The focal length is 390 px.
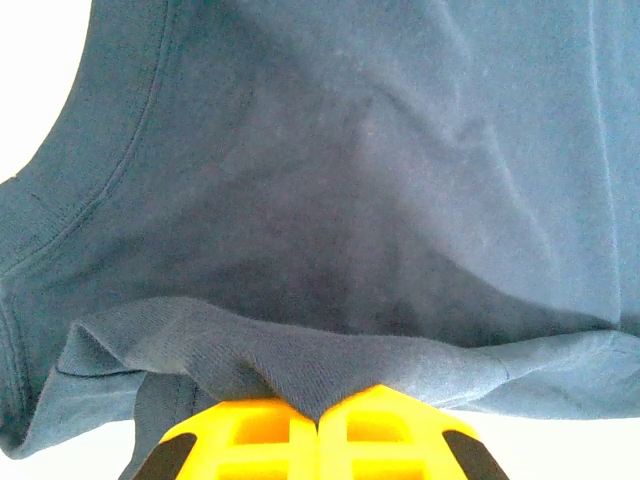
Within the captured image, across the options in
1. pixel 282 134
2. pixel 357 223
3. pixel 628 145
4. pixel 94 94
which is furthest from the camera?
pixel 628 145

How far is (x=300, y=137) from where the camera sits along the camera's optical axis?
6.77 inches

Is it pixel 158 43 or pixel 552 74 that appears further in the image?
pixel 552 74

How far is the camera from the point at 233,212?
0.17 metres

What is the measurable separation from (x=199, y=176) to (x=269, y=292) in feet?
0.21

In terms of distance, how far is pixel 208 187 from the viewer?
0.16 m

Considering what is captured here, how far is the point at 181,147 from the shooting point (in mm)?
152

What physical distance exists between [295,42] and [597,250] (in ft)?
0.95

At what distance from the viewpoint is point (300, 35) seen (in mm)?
159

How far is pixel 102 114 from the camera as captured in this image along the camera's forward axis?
0.14 m

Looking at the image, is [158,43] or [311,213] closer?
[158,43]

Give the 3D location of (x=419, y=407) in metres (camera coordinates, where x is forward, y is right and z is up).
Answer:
(0.071, 0.019, -0.030)

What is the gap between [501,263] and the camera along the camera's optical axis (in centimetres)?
25.9

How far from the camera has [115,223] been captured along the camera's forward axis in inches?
5.88

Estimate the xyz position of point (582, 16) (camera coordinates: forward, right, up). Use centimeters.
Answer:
(22.3, 15.4, 12.9)

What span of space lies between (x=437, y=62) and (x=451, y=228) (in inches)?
3.57

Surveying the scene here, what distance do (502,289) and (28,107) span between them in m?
0.28
